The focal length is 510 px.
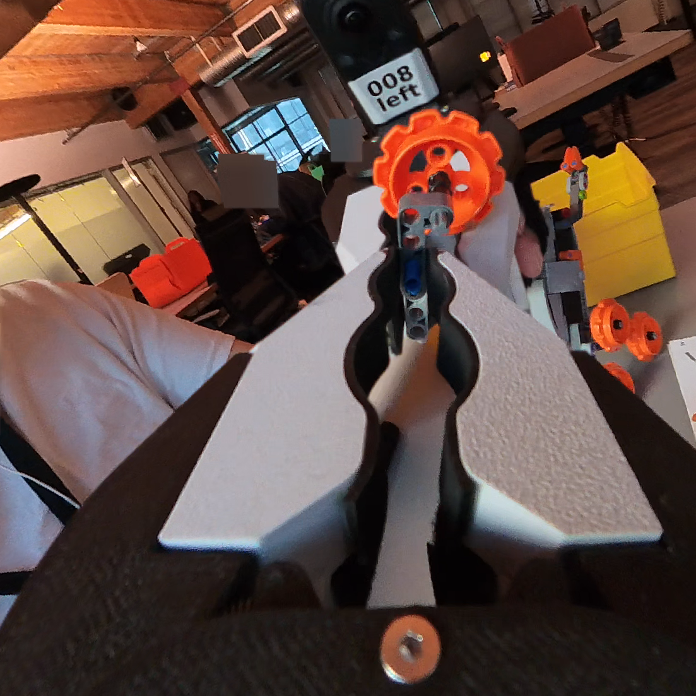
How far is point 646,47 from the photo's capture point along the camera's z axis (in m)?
1.348

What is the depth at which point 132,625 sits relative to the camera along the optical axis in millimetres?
64

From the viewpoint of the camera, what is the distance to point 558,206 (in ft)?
2.070

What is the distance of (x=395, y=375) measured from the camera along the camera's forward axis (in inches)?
22.37

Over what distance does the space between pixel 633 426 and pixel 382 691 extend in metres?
0.052

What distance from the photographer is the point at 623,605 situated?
57 millimetres

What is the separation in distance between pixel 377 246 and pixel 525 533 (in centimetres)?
13.5

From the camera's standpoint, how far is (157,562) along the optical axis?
0.069 m

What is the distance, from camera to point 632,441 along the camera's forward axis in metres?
0.073

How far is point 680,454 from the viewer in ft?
0.231

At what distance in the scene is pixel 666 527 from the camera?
63 millimetres

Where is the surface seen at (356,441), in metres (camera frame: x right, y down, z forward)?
(0.002, 0.013, 0.080)

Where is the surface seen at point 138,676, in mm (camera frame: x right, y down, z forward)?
(-19, 30, 56)

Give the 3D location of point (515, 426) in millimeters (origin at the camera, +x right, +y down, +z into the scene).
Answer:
(27, 12, 78)
